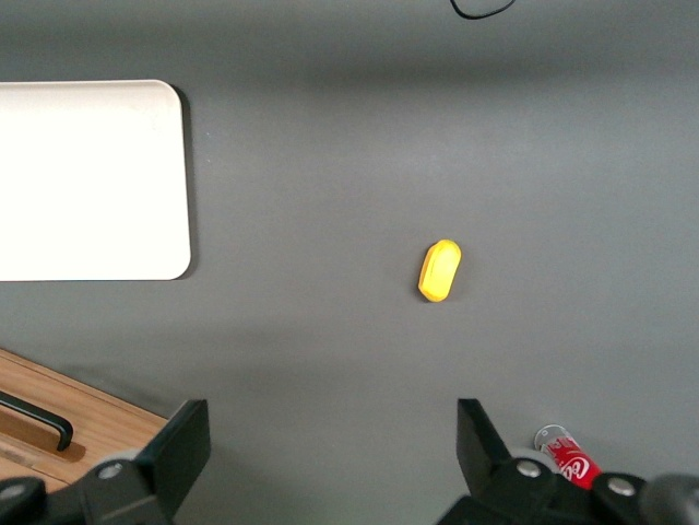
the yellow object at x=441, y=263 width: 42 mm
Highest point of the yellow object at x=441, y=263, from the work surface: 43 mm
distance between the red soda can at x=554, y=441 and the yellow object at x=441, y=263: 304 mm
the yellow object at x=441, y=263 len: 81 mm
